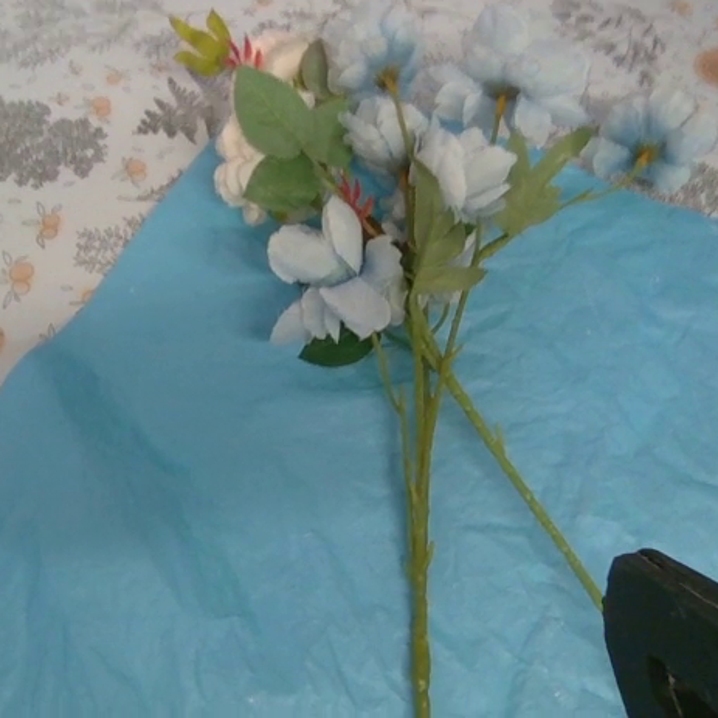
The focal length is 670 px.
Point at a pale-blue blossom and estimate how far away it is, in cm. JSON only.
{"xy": [655, 137], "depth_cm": 37.9}
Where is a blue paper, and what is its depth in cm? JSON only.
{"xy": [697, 368], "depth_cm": 35.4}
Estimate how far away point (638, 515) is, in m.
0.317
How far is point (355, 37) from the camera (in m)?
0.357
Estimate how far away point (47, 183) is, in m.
0.398
